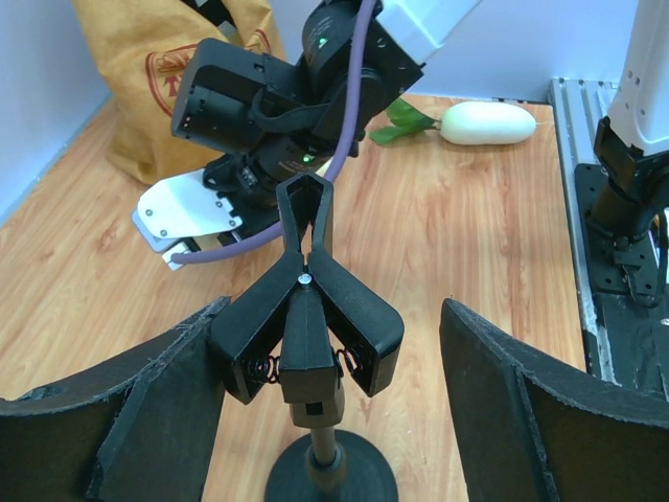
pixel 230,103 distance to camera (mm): 305
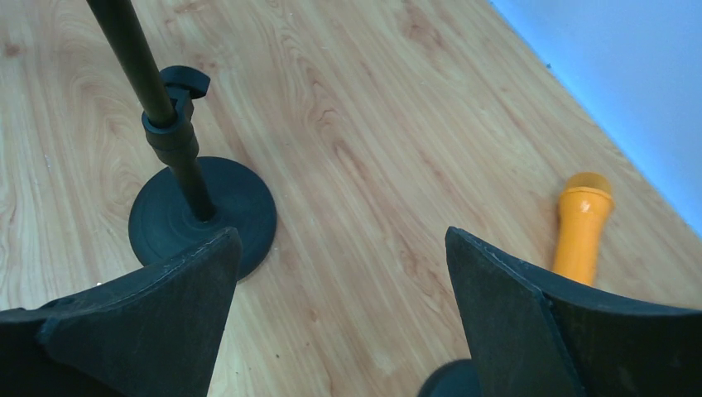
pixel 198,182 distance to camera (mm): 234
